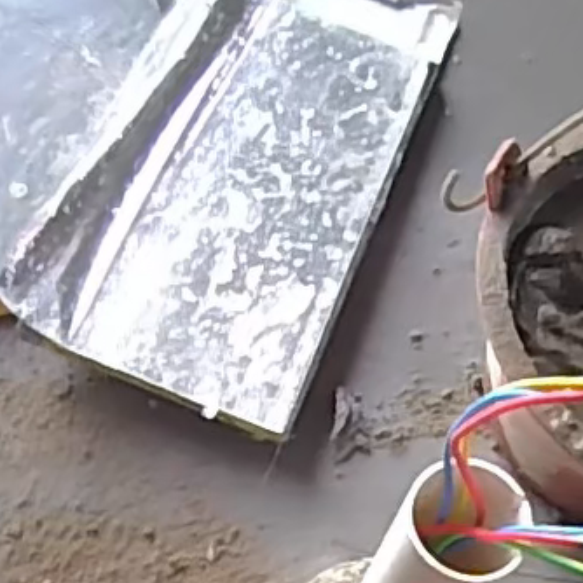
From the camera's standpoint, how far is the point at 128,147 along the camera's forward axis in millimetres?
799

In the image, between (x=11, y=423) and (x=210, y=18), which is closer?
(x=11, y=423)

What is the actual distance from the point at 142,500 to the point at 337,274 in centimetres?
22.2

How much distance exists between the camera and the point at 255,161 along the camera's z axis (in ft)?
2.686

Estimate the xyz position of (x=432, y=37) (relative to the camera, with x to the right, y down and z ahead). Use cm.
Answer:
(12.7, -22.9, 93.8)

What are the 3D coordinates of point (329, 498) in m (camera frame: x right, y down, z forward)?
(0.027, 0.146, 0.713)

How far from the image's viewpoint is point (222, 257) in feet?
2.532

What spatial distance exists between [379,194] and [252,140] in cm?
11.1

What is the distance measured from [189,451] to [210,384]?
0.170 ft

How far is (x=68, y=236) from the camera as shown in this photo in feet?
2.480

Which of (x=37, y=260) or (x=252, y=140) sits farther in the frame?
(x=252, y=140)

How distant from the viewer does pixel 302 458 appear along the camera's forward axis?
2.354 ft

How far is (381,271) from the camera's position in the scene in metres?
0.807

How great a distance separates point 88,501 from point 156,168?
0.261 m

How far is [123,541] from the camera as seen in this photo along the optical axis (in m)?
0.698

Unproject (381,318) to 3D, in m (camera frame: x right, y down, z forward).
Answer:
(0.070, 0.021, 0.793)

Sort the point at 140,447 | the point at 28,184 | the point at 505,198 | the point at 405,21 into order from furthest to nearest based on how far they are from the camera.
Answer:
1. the point at 405,21
2. the point at 28,184
3. the point at 140,447
4. the point at 505,198

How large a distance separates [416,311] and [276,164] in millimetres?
161

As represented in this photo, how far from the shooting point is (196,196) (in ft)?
2.601

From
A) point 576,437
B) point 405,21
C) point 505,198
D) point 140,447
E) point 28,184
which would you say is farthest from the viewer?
point 405,21

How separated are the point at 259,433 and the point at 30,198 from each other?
0.263 m

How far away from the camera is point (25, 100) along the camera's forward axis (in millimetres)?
850
